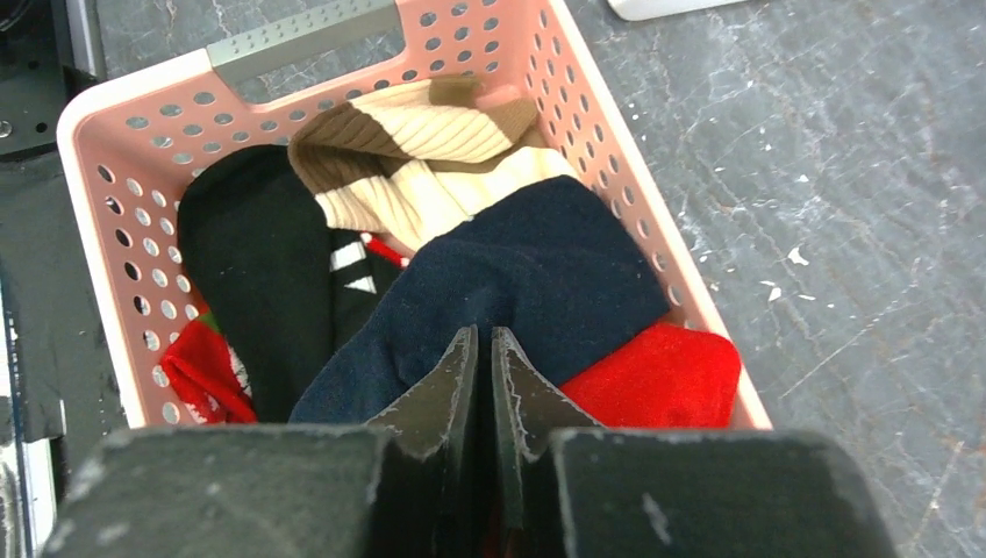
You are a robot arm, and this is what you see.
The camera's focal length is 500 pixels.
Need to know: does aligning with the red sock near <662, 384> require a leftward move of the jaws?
No.
